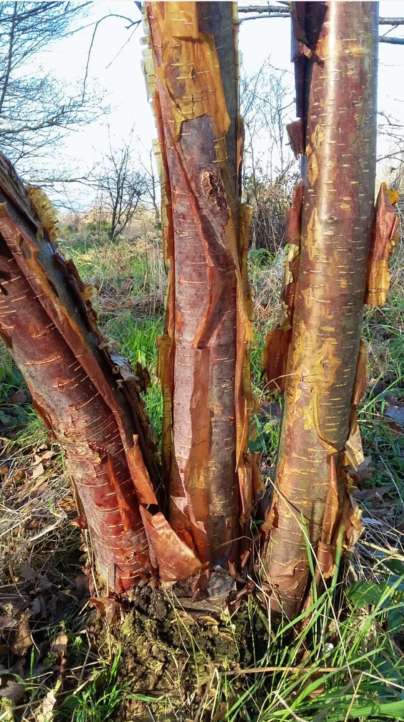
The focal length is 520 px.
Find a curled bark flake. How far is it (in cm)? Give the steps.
Location: (382, 247)
Opposite edges: (375, 305), (385, 184)
Span in the image = √((385 − 375)² + (305 − 184)²) = 121 px
Real span ≈ 14.0 cm
Depth = focal length × real span / span in the image = 520 × 14.0 / 121 = 60.2 cm
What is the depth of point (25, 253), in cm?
55.5
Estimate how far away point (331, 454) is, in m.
0.679
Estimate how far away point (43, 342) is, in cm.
59.3
